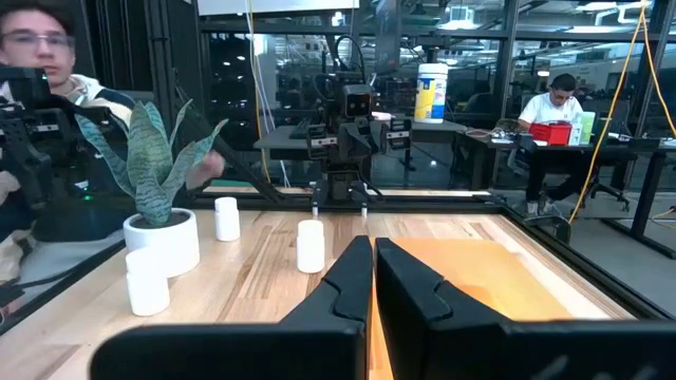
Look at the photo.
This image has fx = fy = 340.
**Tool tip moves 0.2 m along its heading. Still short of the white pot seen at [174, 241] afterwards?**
Yep.

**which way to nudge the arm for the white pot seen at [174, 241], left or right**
For the white pot seen at [174, 241], it's left.

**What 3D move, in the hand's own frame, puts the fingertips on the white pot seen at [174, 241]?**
You'd move 0.249 m left, 0.179 m down and 0.327 m forward.

